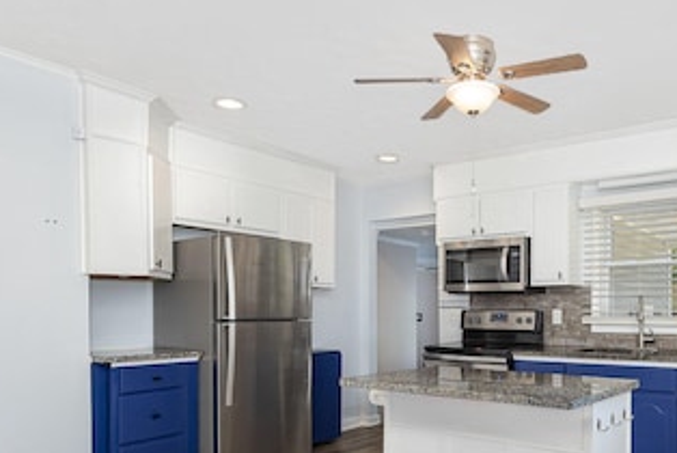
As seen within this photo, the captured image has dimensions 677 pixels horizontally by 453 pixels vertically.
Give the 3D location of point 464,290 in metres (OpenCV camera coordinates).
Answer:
(1.07, 0.54, 4.70)

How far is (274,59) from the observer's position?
10.9ft

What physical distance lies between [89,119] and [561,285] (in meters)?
3.34

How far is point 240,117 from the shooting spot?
14.1ft

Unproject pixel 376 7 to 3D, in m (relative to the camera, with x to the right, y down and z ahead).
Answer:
(0.20, -0.93, 2.69)

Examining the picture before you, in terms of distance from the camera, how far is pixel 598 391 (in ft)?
6.08

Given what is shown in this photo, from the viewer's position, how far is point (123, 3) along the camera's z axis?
2.91 metres

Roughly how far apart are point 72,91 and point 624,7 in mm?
3004

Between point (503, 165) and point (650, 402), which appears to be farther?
point (503, 165)

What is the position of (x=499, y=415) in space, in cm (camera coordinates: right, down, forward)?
(64, 76, 215)

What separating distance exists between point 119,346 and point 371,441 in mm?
2221

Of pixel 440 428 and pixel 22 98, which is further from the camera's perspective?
pixel 22 98

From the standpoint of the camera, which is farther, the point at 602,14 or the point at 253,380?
the point at 253,380

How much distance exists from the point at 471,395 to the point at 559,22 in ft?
5.70

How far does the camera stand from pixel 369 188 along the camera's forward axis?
6062mm

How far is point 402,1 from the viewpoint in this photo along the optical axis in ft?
8.57

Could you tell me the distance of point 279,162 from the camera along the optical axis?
16.7 ft

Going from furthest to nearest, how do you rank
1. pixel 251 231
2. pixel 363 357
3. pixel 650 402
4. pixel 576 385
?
pixel 363 357 > pixel 251 231 > pixel 650 402 > pixel 576 385

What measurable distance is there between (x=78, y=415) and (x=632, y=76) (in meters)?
3.68

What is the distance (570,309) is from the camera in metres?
4.31

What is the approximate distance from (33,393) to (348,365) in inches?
113

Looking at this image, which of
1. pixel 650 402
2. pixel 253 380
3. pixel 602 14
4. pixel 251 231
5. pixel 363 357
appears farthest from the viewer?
pixel 363 357

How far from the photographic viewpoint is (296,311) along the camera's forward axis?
4.38 m
